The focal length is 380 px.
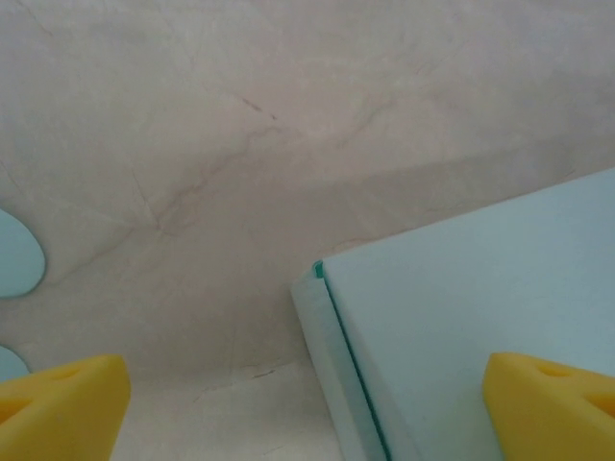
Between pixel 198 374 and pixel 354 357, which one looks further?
pixel 198 374

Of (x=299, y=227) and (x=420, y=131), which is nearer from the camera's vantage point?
(x=299, y=227)

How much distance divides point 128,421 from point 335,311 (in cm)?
8.7

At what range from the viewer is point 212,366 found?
0.471ft

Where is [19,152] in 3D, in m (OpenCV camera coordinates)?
(-0.112, -0.032, 0.148)

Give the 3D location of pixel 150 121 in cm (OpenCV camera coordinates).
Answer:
(-6.5, -4.7, 16.0)

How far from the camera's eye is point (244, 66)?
17.4 cm

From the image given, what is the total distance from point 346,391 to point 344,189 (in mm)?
89

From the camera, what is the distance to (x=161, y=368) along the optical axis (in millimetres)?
140

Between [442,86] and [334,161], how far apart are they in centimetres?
7.4

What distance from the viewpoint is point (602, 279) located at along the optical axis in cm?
12.1

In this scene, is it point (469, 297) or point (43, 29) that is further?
point (43, 29)

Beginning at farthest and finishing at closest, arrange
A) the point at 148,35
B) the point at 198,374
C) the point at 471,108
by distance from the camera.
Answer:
the point at 471,108 > the point at 148,35 > the point at 198,374

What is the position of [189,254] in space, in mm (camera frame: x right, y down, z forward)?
(-45, 9, 151)

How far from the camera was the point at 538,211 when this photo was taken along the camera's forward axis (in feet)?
0.440

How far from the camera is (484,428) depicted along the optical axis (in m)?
0.094

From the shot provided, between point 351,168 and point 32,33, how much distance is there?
0.149 meters

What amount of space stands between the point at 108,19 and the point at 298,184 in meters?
0.113

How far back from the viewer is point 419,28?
0.198 metres

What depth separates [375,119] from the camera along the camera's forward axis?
180 mm

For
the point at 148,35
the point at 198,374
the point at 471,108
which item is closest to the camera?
the point at 198,374

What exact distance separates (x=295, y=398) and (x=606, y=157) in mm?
205

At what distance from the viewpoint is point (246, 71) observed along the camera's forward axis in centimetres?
17.4
